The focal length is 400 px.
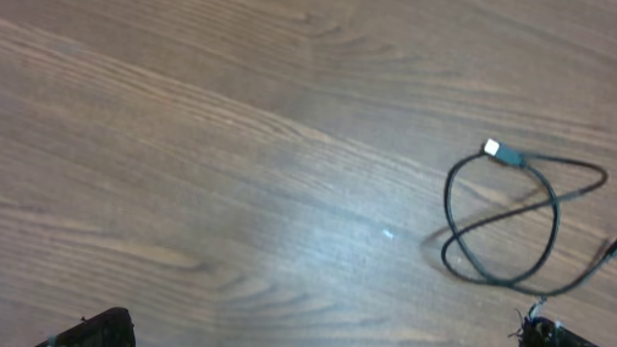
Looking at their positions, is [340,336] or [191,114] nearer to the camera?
[340,336]

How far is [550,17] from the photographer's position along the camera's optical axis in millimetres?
470

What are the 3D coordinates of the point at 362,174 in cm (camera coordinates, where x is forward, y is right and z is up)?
(40.8, 5.6, -0.1)

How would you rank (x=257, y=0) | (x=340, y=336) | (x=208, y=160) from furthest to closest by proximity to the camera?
(x=257, y=0), (x=208, y=160), (x=340, y=336)

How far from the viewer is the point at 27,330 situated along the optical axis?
0.352 metres

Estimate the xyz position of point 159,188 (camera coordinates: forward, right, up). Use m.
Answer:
(0.388, -0.142, -0.015)

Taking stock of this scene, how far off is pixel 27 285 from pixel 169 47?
0.260 metres

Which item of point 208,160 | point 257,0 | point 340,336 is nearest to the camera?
point 340,336

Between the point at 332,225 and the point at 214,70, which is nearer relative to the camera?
the point at 332,225

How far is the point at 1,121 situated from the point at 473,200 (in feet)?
1.541

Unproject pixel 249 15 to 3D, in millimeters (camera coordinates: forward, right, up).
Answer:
(437, -62, 169)

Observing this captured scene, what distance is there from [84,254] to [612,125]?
0.582 meters

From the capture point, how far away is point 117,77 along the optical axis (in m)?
0.409

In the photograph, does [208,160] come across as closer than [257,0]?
Yes

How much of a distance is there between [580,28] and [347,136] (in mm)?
328

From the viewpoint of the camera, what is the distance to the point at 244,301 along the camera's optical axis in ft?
1.219

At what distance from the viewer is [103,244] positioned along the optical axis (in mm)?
373

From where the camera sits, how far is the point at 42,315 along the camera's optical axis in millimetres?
356

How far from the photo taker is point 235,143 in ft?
1.325

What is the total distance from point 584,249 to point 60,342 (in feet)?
1.595

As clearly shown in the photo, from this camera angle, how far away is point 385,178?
408 millimetres

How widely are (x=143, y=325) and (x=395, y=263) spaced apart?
0.242 m

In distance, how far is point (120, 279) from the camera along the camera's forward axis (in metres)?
0.367
